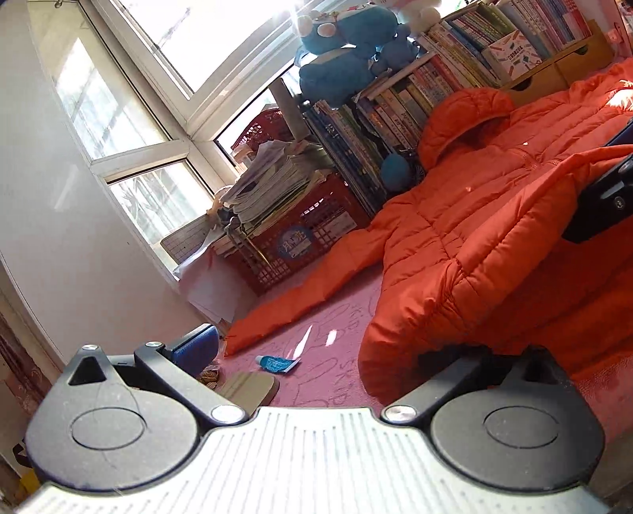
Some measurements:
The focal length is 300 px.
The distance between the lens and point (x=183, y=382) is 0.07 metres.
Along the camera's viewing axis, point (x=370, y=59) is 0.56 metres out.
The range offset of point (x=434, y=152) beyond point (x=395, y=341) is 0.38 metres.
Looking at point (x=287, y=444) and point (x=260, y=33), the camera sits closer to point (x=287, y=444).
Relative to the camera, point (x=191, y=281) sits at a depth of 0.64 metres.
